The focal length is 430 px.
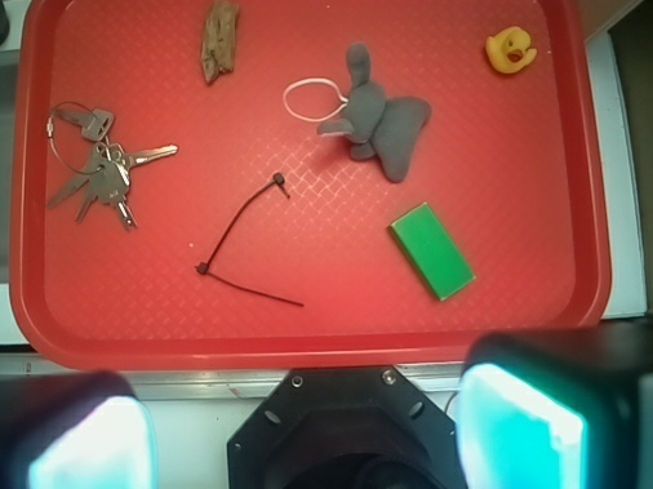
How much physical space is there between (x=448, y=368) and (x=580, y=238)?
0.440ft

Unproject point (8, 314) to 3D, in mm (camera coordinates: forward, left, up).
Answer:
(283, 226, -50)

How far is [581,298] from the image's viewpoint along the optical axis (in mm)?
301

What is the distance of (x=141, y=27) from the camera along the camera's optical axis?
30.4 cm

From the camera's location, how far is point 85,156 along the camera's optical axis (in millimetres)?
293

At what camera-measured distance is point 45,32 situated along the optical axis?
0.965ft

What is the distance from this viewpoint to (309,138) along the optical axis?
30.5 cm

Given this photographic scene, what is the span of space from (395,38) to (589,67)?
5.75 inches

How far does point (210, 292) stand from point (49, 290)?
0.12 metres

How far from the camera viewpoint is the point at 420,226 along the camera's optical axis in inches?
11.45

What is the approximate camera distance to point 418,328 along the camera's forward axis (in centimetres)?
29.8

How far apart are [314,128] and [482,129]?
0.404 ft

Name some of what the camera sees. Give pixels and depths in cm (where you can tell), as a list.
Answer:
- gray animal (385,125): 27.5 cm
- tiny yellow rubber duck (511,50): 30.7 cm
- green block (432,250): 29.0 cm
- black zip tie (203,269)

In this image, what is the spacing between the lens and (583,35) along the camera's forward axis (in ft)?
1.03

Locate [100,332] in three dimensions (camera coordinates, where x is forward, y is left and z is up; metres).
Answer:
(0.285, 0.157, -0.061)
